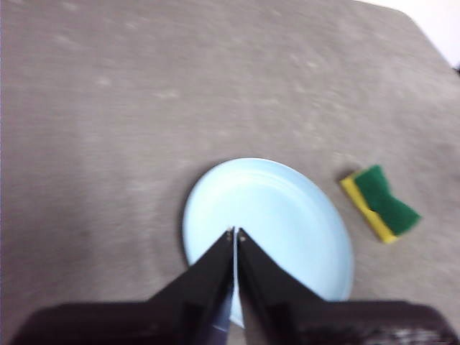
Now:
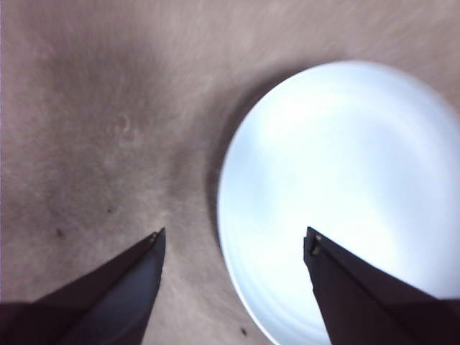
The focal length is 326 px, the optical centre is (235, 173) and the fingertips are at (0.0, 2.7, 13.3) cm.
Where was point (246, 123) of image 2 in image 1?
[205, 179]
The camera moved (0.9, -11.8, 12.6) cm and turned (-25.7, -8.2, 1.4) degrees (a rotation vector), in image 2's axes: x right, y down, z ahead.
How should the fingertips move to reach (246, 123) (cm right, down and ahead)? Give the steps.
In image 1: (205, 179)
Lens distortion: small
With the camera's turn undone = (205, 179) rotated by (25.7, 8.2, -1.4) degrees = (250, 24)
Disparity in y = 24 − 123 = -99 px
Pixels from centre = 24 − 173 = -149 px
Depth = (focal length × move down − pixels from centre × move ahead) ÷ disparity = (326 × (-11.8) − (-149) × 12.6) ÷ (-99) = (-3846.8 − (-1877.4)) ÷ (-99) = -1969.4 ÷ (-99) = 19.9 cm
Right of the camera = (x − centre x) × depth ÷ focal length = (246 − 235) × 19.9 ÷ 326 = 0.7 cm
Down from the camera = (y − centre y) × depth ÷ focal length = (123 − 173) × 19.9 ÷ 326 = -3.1 cm
Offset = (right, down, depth) − fingertips = (0.7, -3.1, 19.9) − (0.0, 2.7, 13.3) = (0.7, -5.8, 6.6) cm
Is that point where the fingertips would close? no
